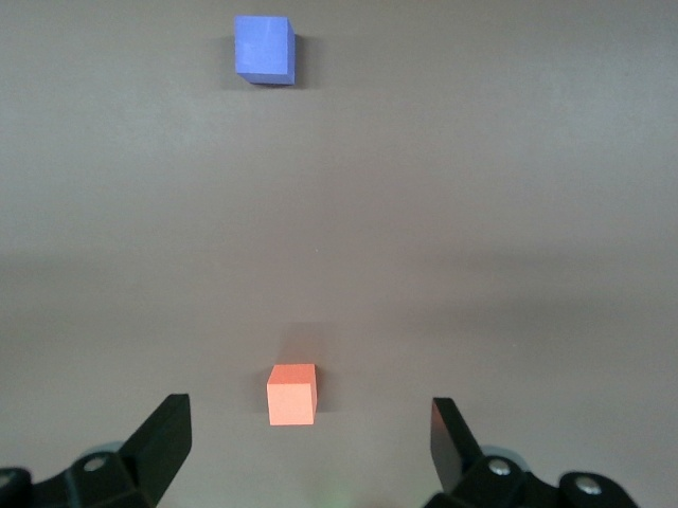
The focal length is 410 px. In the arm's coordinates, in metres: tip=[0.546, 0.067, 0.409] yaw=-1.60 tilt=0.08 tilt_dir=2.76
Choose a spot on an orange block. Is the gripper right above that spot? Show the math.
Orange block: pixel (292, 394)
Where the gripper would land: (339, 241)
Gap right in the picture ≈ -0.063 m
Gap up in the picture ≈ -0.201 m
Picture right, in the arm's axes = (cos(yaw), sin(yaw)) = (cos(-1.60), sin(-1.60)) = (-0.029, -1.000)
Picture up, in the arm's axes = (-sin(yaw), cos(yaw)) = (1.000, -0.029)
Move = gap right × picture right + gap up × picture up = -0.063 × (-0.029, -1.000) + (-0.201) × (1.000, -0.029) = (-0.199, 0.069) m
Target = tip + move = (0.546, 0.067) + (-0.199, 0.069) = (0.347, 0.136) m
Length of the move = √((-0.199)² + 0.069²) = 0.211 m
Lined up (within 0.02 m)? 0.211 ≥ 0.02, so no
